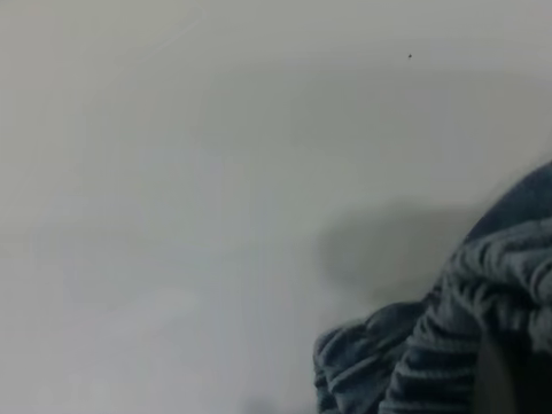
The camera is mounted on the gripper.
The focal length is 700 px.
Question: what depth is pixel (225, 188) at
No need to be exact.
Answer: Approx. 24 centimetres.

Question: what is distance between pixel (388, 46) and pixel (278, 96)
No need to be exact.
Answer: Approx. 4 centimetres.

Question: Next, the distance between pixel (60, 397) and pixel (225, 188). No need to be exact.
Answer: Approx. 9 centimetres.

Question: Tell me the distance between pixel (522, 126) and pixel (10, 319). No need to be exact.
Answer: Approx. 18 centimetres.

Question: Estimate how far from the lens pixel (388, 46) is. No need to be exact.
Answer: Approx. 23 centimetres.

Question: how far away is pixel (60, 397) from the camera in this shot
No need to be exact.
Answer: Approx. 24 centimetres.

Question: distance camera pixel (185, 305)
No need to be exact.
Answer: Approx. 23 centimetres.

